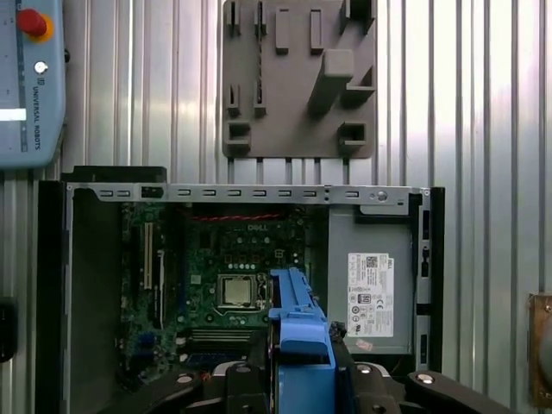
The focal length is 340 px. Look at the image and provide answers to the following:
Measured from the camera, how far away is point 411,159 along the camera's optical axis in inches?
18.64

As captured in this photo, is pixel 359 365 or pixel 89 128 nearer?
pixel 359 365

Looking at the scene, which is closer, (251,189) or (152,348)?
(251,189)

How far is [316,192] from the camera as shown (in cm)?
30.1

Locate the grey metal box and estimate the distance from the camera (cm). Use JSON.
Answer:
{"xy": [354, 233], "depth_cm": 31.4}

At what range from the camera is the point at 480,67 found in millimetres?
476

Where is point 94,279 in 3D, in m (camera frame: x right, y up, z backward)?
(-0.192, -0.073, -0.358)

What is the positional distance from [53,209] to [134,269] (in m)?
0.169

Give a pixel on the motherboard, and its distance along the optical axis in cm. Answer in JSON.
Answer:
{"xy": [216, 251], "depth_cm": 45.1}

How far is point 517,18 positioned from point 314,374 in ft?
1.922

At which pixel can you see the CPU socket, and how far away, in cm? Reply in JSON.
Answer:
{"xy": [236, 290], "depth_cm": 44.9}

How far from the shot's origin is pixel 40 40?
1.399 feet

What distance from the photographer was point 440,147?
47.4 cm

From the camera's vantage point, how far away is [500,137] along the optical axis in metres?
0.475

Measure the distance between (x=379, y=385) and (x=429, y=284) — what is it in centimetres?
23.1

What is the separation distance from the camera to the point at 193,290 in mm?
452

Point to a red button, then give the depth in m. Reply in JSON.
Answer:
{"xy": [33, 21], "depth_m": 0.410}

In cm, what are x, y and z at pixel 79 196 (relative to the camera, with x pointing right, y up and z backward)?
(-18.3, 1.4, -31.6)

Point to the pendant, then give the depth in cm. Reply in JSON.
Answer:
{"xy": [31, 85], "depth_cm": 42.7}

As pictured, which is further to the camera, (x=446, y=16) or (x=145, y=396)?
(x=446, y=16)

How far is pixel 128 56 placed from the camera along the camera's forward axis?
18.50 inches

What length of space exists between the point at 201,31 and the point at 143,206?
255 millimetres
